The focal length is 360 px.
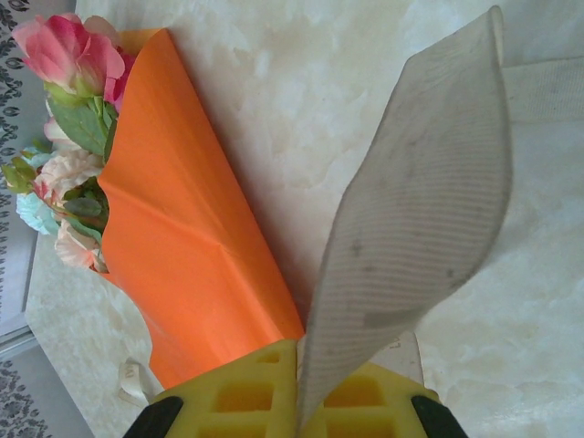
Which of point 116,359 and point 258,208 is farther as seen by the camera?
point 116,359

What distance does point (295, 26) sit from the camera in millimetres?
215

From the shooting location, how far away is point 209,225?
0.741 ft

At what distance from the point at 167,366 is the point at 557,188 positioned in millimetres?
385

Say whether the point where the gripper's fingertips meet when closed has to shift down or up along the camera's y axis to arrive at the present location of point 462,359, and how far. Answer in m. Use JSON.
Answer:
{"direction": "down", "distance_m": 0.046}

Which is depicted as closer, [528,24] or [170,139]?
[528,24]

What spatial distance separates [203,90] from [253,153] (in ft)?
0.212

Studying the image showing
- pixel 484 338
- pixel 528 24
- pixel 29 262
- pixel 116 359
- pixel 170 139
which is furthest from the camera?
pixel 29 262

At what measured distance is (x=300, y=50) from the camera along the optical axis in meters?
0.217

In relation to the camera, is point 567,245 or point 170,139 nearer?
point 567,245

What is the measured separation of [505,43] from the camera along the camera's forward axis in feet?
0.522

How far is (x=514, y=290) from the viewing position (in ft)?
0.603

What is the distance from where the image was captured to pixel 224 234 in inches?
8.90

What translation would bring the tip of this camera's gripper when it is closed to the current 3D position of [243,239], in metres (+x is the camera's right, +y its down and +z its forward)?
(-0.032, -0.025, 0.139)

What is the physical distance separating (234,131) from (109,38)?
0.129 m

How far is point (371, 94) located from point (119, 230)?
0.199 metres

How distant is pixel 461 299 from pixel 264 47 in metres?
0.196

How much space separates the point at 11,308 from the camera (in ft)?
2.238

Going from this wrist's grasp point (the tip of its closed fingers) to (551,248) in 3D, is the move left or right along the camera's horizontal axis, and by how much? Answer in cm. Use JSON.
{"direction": "right", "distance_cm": 12.3}

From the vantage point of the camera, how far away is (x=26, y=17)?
0.327m

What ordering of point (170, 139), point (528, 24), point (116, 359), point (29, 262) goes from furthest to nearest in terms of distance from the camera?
point (29, 262) > point (116, 359) > point (170, 139) > point (528, 24)

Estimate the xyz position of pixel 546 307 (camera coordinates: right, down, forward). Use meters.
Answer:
(0.127, 0.042, 0.177)

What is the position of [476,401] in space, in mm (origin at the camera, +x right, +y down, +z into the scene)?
(110, 106, 211)

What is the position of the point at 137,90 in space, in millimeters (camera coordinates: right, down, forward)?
(-104, -88, 238)

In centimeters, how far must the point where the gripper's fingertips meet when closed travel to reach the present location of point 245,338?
15.4

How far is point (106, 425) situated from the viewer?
0.613 meters

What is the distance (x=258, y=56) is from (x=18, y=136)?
1.132 ft
